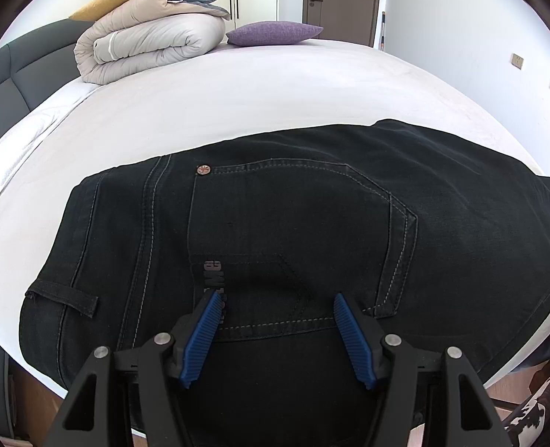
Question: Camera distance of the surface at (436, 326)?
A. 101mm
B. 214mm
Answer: A

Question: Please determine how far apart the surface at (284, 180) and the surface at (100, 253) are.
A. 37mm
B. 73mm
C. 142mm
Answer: C

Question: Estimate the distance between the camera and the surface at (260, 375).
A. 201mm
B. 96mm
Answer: B

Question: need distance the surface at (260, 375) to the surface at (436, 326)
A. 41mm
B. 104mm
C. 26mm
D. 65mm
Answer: B

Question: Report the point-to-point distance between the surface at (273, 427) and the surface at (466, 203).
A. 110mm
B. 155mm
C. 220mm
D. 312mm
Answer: C

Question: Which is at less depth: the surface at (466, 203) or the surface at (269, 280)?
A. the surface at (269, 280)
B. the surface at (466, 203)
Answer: A

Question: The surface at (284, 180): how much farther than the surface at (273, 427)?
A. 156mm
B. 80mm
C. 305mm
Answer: B

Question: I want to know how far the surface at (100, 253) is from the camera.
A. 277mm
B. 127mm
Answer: B

